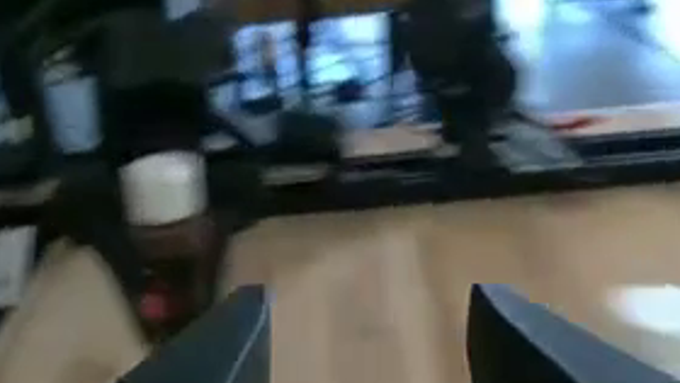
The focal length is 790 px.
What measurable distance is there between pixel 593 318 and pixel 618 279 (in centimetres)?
5.3

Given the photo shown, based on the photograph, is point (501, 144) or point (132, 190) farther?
point (501, 144)

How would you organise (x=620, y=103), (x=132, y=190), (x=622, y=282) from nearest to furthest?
(x=132, y=190)
(x=622, y=282)
(x=620, y=103)

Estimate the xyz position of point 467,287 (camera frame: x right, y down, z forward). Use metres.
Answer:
(0.088, 0.066, 0.554)

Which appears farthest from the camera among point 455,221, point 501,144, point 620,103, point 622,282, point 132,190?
point 620,103

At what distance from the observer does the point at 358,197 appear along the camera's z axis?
26.50 inches

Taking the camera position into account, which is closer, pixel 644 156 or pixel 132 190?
pixel 132 190

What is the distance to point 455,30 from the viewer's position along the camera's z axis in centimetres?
60.4

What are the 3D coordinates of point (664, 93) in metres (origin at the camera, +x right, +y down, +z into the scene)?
(1.220, -0.371, 3.011)

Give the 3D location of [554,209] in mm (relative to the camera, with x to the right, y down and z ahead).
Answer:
(173, 15, 647)

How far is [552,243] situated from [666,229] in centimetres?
8.8

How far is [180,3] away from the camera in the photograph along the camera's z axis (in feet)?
1.345

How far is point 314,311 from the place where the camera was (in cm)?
54.0

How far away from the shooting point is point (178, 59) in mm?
343

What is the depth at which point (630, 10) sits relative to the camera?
4100 mm

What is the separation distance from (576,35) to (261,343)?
3.976 metres

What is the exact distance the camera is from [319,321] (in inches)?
20.87

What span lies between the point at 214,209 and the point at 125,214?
4.2cm

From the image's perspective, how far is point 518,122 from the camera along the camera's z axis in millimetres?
735

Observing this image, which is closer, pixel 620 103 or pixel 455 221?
pixel 455 221

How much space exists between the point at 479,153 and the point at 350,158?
0.117 metres

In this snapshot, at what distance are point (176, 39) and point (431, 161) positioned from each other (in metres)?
0.390

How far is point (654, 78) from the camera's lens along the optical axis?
3169 mm
